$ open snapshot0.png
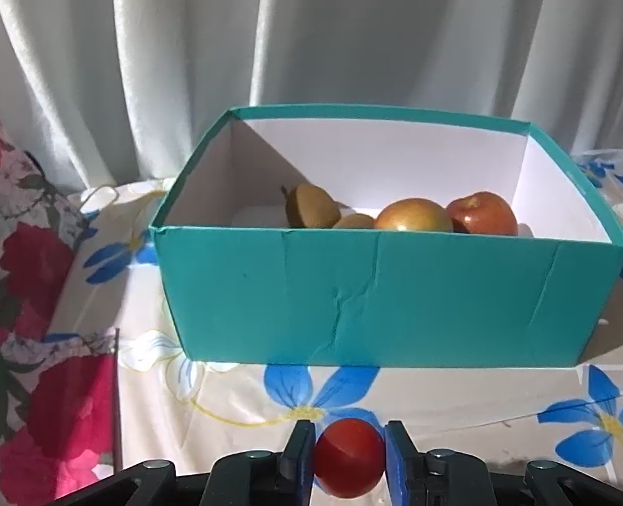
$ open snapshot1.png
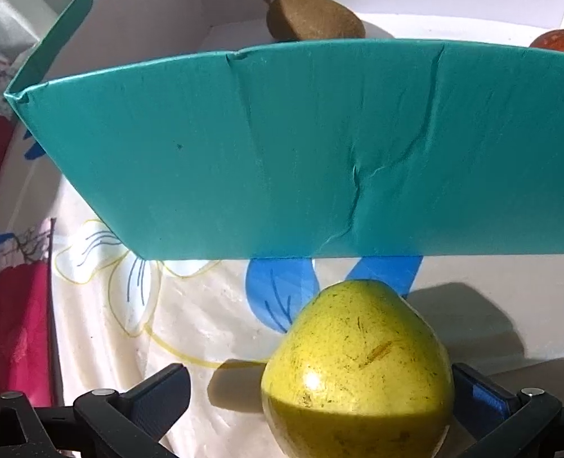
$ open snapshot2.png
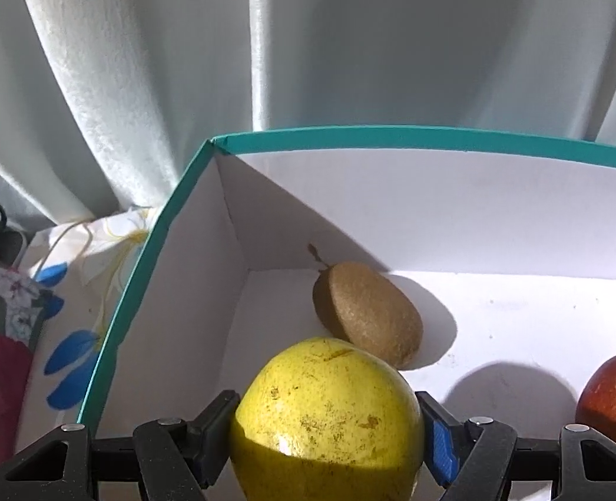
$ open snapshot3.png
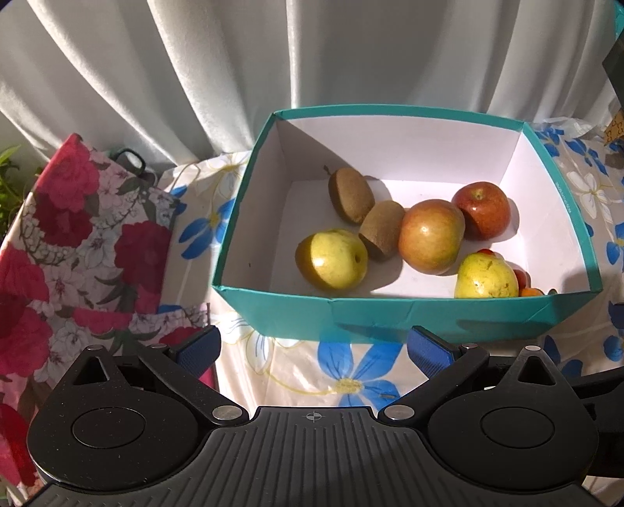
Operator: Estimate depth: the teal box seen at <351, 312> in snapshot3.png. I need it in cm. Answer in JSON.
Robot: {"value_cm": 18.0}
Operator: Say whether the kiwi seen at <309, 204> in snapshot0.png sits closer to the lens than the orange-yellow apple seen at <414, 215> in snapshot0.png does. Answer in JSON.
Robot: {"value": false}
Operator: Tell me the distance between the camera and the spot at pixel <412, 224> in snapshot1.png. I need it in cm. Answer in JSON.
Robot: {"value_cm": 15.5}
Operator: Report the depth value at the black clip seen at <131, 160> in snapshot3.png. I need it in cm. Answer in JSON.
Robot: {"value_cm": 40.6}
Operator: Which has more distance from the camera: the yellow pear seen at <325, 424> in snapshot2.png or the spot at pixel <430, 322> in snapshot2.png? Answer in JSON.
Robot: {"value": "spot at pixel <430, 322> in snapshot2.png"}
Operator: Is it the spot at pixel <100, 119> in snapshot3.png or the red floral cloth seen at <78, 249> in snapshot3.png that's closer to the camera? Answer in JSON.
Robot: {"value": "red floral cloth seen at <78, 249> in snapshot3.png"}
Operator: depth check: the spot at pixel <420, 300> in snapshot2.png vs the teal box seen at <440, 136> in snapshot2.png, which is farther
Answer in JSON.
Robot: {"value": "spot at pixel <420, 300> in snapshot2.png"}
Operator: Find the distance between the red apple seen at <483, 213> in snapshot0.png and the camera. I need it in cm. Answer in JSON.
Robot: {"value_cm": 36.7}
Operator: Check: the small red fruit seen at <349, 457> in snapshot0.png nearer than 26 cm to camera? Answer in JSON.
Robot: {"value": true}
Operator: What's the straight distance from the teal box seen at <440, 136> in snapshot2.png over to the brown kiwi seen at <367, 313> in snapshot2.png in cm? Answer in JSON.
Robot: {"value_cm": 10.0}
